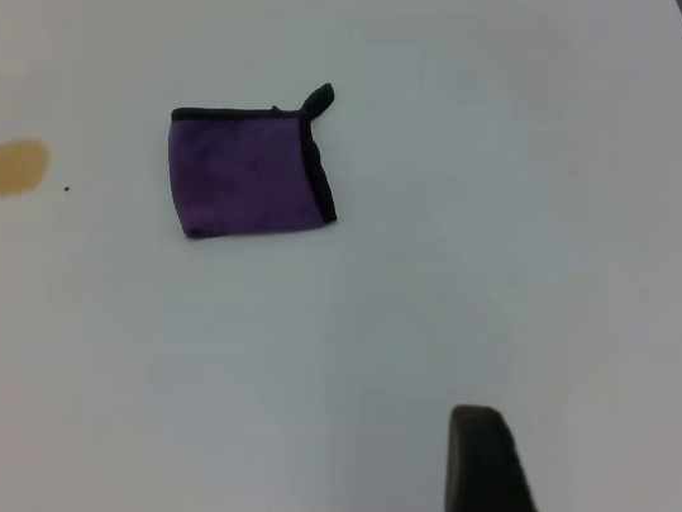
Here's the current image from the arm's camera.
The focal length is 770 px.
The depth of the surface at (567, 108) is 63 centimetres.
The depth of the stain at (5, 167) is 59 centimetres.
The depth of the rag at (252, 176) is 58 centimetres.
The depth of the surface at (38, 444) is 48 centimetres.
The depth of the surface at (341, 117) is 62 centimetres.
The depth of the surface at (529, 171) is 59 centimetres.
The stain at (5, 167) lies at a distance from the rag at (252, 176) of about 19 centimetres.
